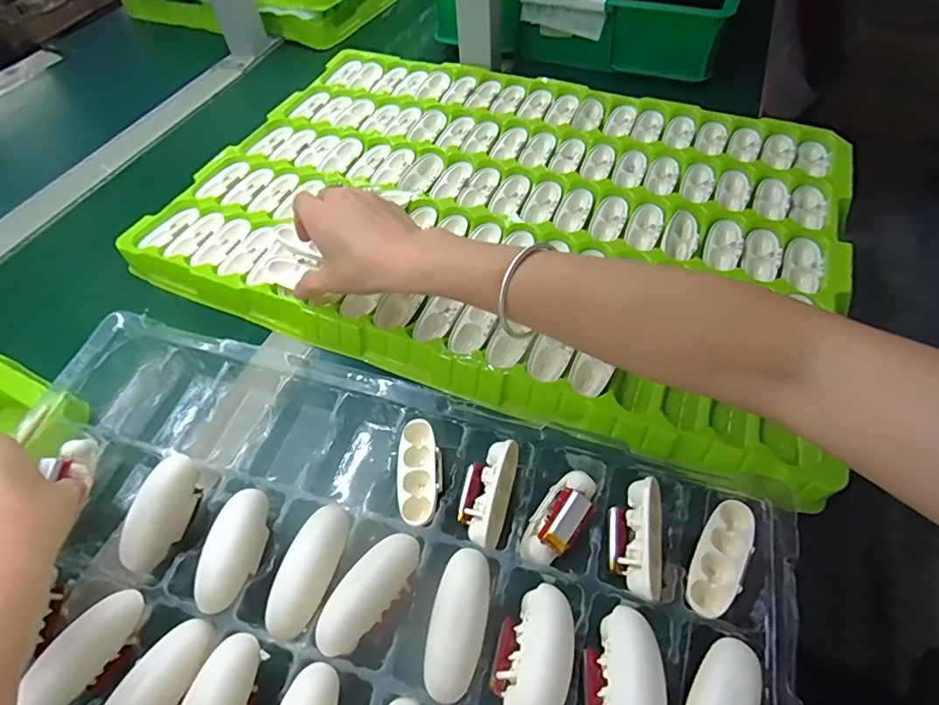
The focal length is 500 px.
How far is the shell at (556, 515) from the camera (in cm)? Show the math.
Edges: (588, 474), (529, 562)
True size ≈ 6.1 cm
Size in pixels = √((588 - 529)² + (562 - 474)²) = 106 px
Distance from the camera = focal length × true size / size in pixels = 500 × 6.1 / 106 = 28.8 cm
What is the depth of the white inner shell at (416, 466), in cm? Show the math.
Edges: (419, 418), (419, 526)
True size ≈ 6.6 cm
Size in pixels = 526 - 418 = 108 px
Distance from the camera = focal length × true size / size in pixels = 500 × 6.6 / 108 = 30.6 cm
